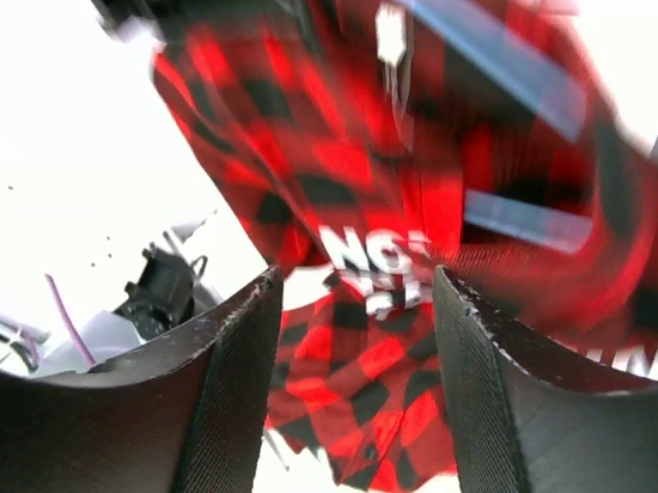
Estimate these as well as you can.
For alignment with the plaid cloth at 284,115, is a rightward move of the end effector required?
No.
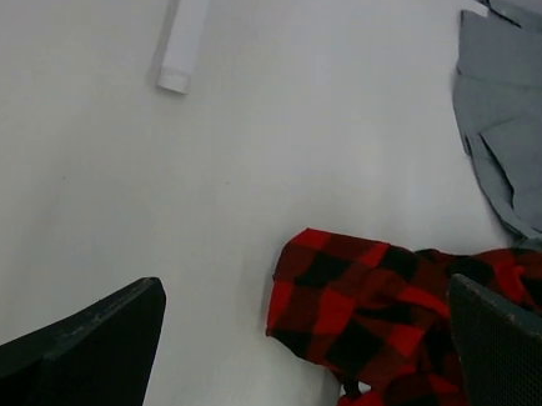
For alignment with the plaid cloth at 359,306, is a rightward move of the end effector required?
Yes.
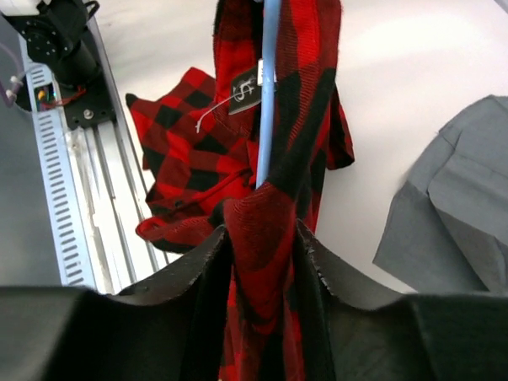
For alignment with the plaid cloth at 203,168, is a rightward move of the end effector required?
No.
